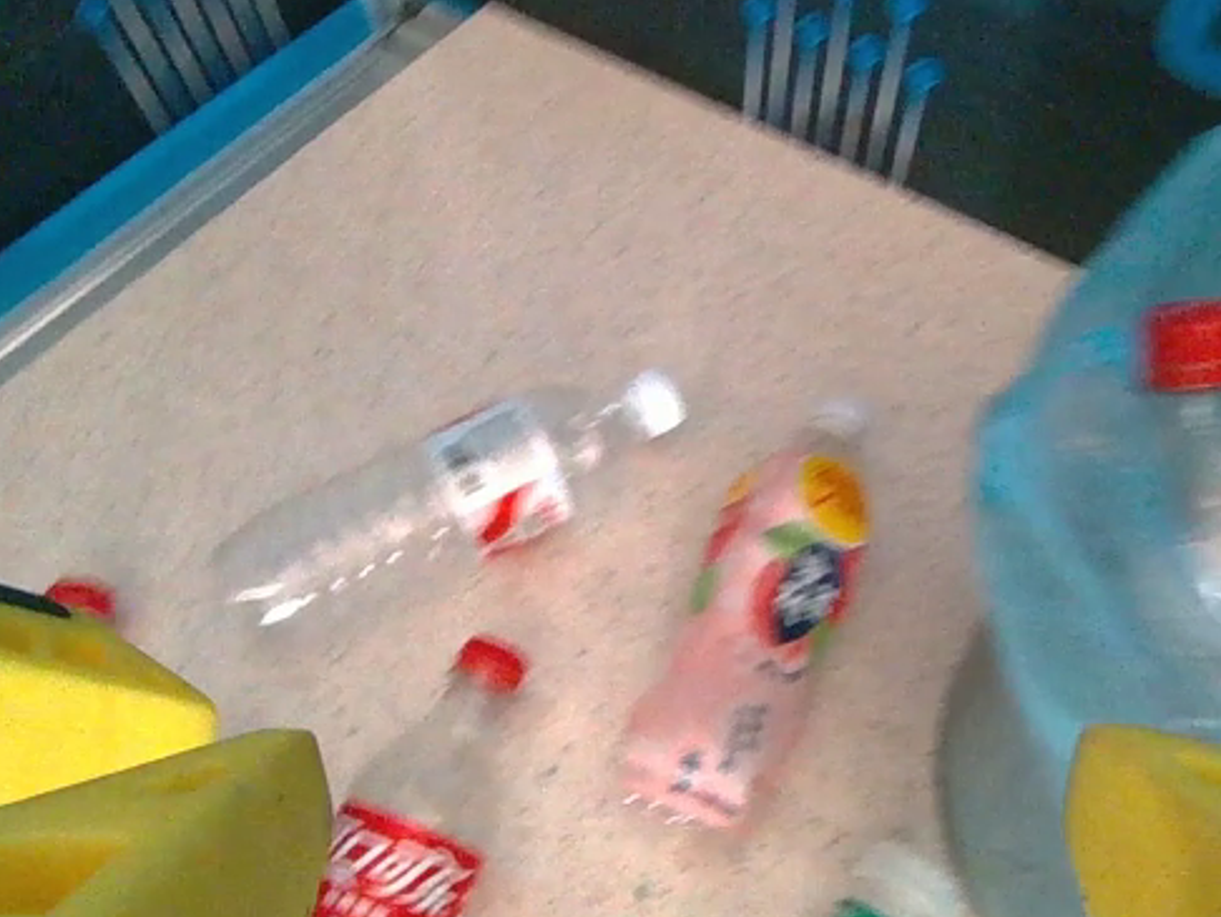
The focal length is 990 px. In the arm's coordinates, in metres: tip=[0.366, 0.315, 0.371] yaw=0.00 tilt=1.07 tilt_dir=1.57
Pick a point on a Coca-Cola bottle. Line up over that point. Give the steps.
Coca-Cola bottle: pixel (413, 830)
Where the gripper would land: below the image
Gap right in the image ≈ -0.108 m
Gap up in the image ≈ 0.057 m
Image right, in the arm's axes = (cos(yaw), sin(yaw)) = (cos(0.00), sin(0.00)) = (1.000, 0.000)
Image up, in the arm's axes = (-sin(yaw), cos(yaw)) = (0.000, 1.000)
Move = gap right × image right + gap up × image up = -0.108 × (1.000, 0.000) + 0.057 × (0.000, 1.000) = (-0.108, 0.057) m
Goal = tip + move = (0.366, 0.315) + (-0.108, 0.057) = (0.258, 0.372) m
Distance to move = √((-0.108)² + 0.057²) = 0.122 m
Lined up before the move (within 0.02 m)? 0.122 ≥ 0.02, so no
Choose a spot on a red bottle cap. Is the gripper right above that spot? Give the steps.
Red bottle cap: pixel (1199, 340)
Where the gripper would land: below the image
Gap right in the image ≈ 0.126 m
Gap up in the image ≈ 0.129 m
Image right, in the arm's axes = (cos(yaw), sin(yaw)) = (cos(0.00), sin(0.00)) = (1.000, 0.000)
Image up, in the arm's axes = (-sin(yaw), cos(yaw)) = (0.000, 1.000)
Move = gap right × image right + gap up × image up = 0.126 × (1.000, 0.000) + 0.129 × (0.000, 1.000) = (0.126, 0.129) m
Goal = tip + move = (0.366, 0.315) + (0.126, 0.129) = (0.492, 0.444) m
Distance to move = √(0.126² + 0.129²) = 0.180 m
Lined up (within 0.02 m)? 0.180 ≥ 0.02, so no
